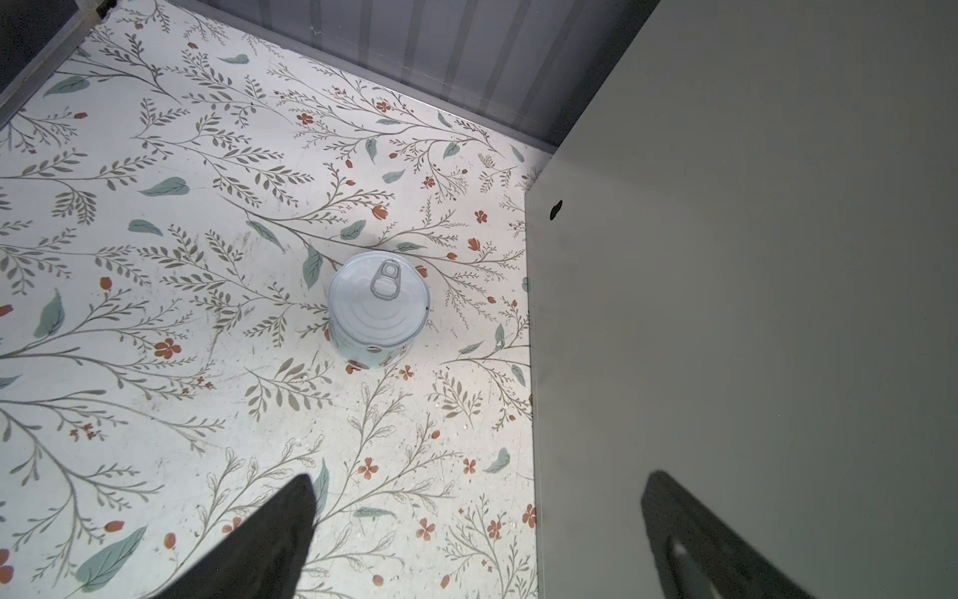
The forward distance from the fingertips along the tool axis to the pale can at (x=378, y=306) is 162 mm.
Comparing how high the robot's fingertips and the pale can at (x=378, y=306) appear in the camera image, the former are lower.
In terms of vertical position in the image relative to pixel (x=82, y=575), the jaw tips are further up.
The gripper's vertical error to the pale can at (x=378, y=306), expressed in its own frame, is 29 mm down.
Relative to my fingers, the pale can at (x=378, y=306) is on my left.
